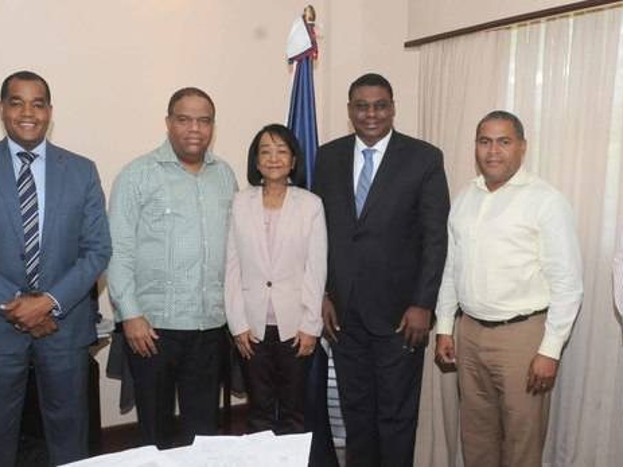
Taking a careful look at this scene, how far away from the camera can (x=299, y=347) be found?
2394 millimetres

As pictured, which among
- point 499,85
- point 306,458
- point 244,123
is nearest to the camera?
point 306,458

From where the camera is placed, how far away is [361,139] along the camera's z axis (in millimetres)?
2588

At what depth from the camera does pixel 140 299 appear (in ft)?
7.84

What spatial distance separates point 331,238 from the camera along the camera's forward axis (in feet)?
8.31

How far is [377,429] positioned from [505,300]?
33.5 inches

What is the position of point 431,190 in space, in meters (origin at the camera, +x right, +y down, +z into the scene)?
(0.48, -0.17, 2.45)

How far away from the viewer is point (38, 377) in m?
2.28

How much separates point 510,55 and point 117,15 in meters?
2.00

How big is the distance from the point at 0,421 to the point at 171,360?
0.61 metres

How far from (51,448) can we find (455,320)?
1.68m

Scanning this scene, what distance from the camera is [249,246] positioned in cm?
237

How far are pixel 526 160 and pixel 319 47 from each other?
59.7 inches

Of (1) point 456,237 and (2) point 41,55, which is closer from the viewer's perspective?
(1) point 456,237

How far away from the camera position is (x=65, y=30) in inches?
123

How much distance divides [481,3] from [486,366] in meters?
1.83

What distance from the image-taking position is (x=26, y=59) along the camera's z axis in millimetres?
3043

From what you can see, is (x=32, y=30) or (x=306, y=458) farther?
(x=32, y=30)

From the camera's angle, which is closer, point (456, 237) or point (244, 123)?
point (456, 237)

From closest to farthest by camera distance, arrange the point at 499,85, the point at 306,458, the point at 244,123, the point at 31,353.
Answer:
the point at 306,458
the point at 31,353
the point at 499,85
the point at 244,123

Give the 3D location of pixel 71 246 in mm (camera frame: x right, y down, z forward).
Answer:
(-876, 49, 2283)

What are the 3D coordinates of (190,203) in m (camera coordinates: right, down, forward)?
(-0.47, -0.11, 2.40)

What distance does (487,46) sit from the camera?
2986mm
